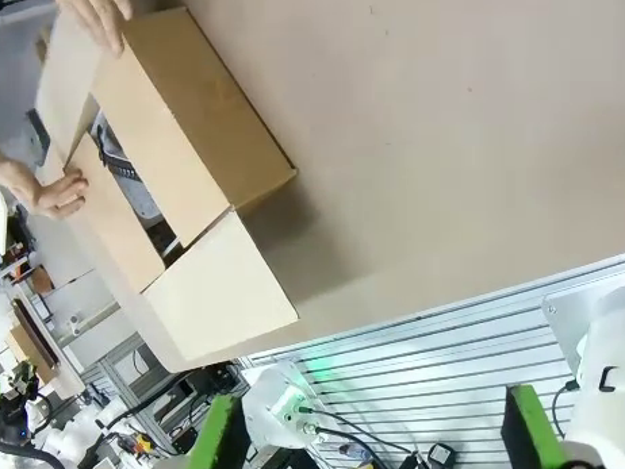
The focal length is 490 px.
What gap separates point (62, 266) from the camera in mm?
4158

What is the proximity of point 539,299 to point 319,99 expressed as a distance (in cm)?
36.8

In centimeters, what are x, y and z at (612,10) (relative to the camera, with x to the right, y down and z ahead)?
(20.9, -16.5, 27.9)

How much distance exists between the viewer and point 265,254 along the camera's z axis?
0.654 m

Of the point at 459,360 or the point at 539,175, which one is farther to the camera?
the point at 459,360

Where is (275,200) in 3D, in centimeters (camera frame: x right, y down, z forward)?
(-4.5, -4.1, 59.4)

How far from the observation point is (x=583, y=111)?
32.7 centimetres

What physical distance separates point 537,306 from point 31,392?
948 millimetres

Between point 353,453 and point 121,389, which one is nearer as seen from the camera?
point 353,453

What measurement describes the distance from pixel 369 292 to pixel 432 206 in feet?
0.498

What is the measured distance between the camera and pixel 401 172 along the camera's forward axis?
463 mm

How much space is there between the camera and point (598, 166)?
339mm

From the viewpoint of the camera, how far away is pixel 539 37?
325 mm

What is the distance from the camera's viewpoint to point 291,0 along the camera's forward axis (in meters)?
0.447

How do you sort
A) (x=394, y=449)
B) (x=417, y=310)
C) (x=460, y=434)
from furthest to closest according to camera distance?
1. (x=394, y=449)
2. (x=460, y=434)
3. (x=417, y=310)

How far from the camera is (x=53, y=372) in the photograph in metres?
2.159

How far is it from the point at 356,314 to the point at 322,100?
26.5 cm

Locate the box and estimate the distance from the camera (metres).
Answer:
[191, 161], 0.479 metres
